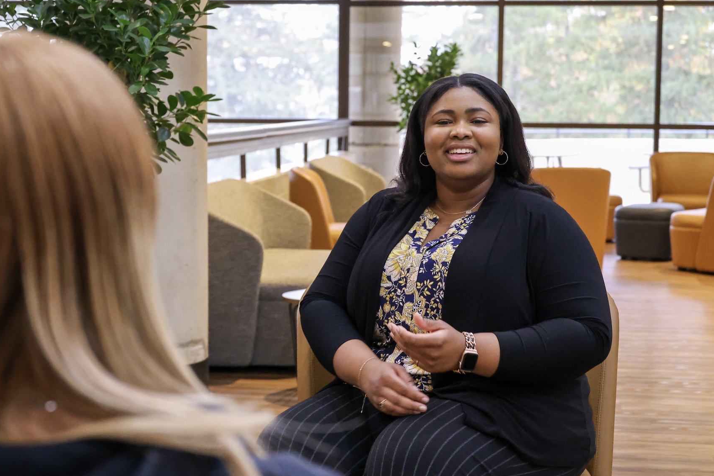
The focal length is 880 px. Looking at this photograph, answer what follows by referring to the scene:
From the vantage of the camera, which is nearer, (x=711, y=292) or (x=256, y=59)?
(x=711, y=292)

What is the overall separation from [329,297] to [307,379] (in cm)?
20

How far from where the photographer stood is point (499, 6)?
1019 cm

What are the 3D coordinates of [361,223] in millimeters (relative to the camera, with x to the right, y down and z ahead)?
(12, -35, 2160)

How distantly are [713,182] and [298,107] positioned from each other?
16.3 ft

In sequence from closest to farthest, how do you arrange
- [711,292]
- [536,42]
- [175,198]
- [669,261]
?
[175,198]
[711,292]
[669,261]
[536,42]

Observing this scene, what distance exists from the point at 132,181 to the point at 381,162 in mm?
9758

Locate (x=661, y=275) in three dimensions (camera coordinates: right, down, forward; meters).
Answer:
(2.63, 0.32, 7.58)

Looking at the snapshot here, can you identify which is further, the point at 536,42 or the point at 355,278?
the point at 536,42

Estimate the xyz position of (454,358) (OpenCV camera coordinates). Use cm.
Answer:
(20, 24, 177)

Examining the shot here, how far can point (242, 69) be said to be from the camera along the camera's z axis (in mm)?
10526

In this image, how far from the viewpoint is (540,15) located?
10.2 m

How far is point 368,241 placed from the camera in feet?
6.89

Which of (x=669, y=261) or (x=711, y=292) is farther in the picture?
(x=669, y=261)

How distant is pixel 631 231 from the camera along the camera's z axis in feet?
27.3

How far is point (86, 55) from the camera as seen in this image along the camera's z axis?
0.59 metres

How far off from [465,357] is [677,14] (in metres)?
9.32

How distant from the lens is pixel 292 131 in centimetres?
700

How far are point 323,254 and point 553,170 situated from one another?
1.99 m

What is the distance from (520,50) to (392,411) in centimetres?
898

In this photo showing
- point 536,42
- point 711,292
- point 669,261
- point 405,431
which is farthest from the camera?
point 536,42

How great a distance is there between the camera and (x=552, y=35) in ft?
33.4

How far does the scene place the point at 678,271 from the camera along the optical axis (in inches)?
307
